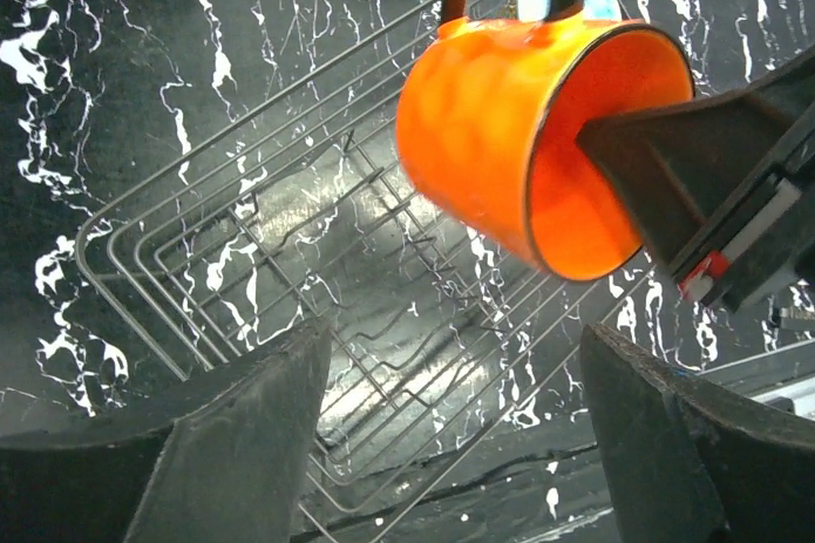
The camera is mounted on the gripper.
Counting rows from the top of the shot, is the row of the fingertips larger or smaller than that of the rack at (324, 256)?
Larger
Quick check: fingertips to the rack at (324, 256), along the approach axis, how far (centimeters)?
~19.5 centimeters
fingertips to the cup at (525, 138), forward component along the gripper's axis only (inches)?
~1.6 inches
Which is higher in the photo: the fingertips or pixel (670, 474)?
The fingertips
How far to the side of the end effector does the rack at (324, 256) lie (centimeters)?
Left: 11.0 centimeters
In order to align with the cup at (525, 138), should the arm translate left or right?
Right
